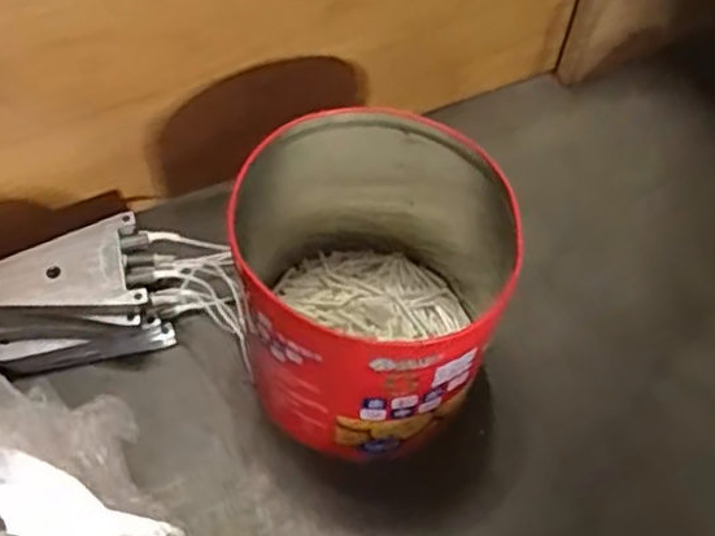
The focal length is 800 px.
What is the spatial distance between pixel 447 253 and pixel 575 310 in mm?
97

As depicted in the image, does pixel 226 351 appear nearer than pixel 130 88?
No

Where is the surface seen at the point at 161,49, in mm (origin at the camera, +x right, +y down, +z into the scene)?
(-118, -131, 486)

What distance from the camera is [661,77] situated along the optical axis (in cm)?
68.2

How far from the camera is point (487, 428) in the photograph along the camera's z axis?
50.2cm

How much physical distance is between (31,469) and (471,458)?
0.261m

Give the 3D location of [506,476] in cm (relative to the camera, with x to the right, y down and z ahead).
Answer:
(9.1, 12.7, 48.8)

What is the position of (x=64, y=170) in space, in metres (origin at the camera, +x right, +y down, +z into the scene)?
(-0.191, -0.063, 0.528)

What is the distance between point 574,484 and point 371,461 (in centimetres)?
12.4

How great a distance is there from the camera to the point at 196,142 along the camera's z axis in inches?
22.26

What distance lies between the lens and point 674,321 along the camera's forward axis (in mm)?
553

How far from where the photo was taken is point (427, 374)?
1.328ft

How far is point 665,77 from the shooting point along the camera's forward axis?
68.2cm

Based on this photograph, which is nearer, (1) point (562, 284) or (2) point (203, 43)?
(2) point (203, 43)

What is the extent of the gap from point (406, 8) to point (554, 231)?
189 millimetres

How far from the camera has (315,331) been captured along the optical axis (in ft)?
1.265

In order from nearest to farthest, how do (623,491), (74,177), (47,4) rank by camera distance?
1. (47,4)
2. (623,491)
3. (74,177)

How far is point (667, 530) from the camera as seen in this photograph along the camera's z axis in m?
0.470

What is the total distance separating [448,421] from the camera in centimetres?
50.5

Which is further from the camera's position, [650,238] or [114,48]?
[650,238]

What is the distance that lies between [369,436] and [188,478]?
0.415 feet

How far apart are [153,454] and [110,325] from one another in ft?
0.285

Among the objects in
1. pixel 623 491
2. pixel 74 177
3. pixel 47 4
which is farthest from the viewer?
pixel 74 177
